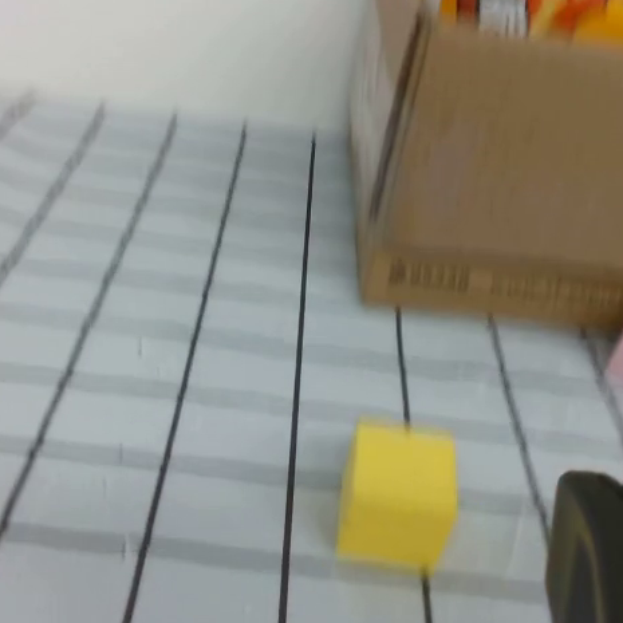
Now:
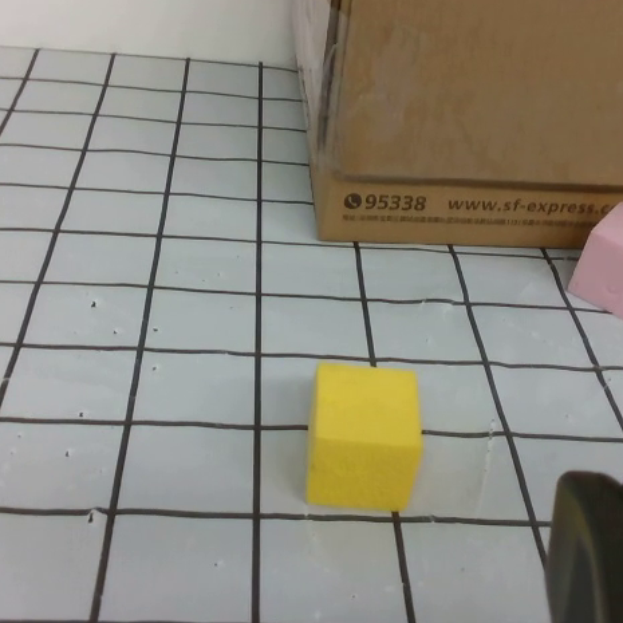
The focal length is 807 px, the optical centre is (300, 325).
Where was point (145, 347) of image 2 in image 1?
[186, 394]
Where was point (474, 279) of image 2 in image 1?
[513, 352]
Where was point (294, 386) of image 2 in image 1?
[330, 442]
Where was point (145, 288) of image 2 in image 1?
[189, 339]
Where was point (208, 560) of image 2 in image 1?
[235, 605]
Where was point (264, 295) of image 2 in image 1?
[304, 352]
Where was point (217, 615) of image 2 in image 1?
out of view
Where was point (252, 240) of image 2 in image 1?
[296, 297]
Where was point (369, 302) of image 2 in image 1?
[407, 367]
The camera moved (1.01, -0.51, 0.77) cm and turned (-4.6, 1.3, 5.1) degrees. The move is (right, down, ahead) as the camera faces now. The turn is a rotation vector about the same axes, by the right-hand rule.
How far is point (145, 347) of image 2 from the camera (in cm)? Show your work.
In image 1: (186, 394)
Lens distortion: small
With the camera's turn undone = (186, 394) rotated by (4.6, -1.3, -5.1) degrees = (171, 340)
Parallax in x = 171 - 145 = 26 px
Pixels from centre = 171 - 300 = -129 px
Depth = (focal length × move right - pixels from centre × move ahead) / parallax = (807 × 1.01 - (-129) × 0.77) / 26 = (815.07 - (-99.33)) / 26 = 914.4 / 26 = 35.2 cm
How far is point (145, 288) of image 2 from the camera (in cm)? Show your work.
In image 1: (189, 339)
Lens distortion: small
With the camera's turn undone = (189, 339) rotated by (4.6, -1.3, -5.1) degrees = (169, 285)
Parallax in x = 169 - 145 = 24 px
Pixels from centre = 169 - 300 = -131 px
Depth = (focal length × move right - pixels from centre × move ahead) / parallax = (807 × 1.01 - (-131) × 0.77) / 24 = (815.07 - (-100.87)) / 24 = 915.94 / 24 = 38.2 cm
